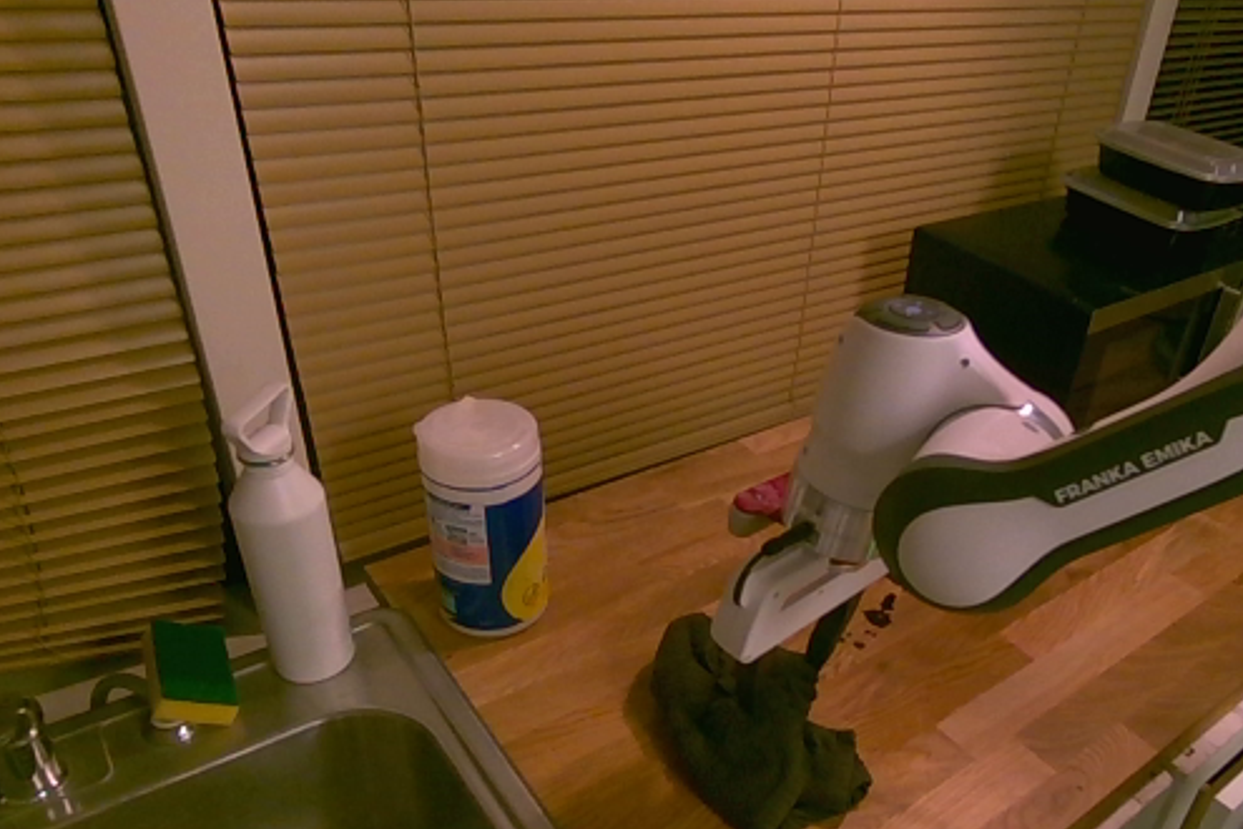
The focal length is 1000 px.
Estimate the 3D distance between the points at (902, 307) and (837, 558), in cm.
18.6
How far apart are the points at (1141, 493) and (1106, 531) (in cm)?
2.7
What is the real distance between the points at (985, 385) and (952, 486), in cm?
10.3
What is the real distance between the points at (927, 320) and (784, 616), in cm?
22.9
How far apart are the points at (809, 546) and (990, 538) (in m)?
0.18
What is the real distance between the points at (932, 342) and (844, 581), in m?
0.22
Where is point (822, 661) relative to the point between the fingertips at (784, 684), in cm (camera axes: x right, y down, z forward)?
3.3, -1.5, 2.0
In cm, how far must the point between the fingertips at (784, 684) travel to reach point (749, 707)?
4.9
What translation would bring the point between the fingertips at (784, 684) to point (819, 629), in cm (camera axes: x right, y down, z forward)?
3.0, -4.4, 1.0
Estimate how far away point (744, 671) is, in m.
0.78
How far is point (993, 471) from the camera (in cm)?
54.6
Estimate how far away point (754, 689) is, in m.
0.78
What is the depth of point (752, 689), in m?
0.78
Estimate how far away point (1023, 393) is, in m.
0.64
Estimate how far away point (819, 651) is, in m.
0.85
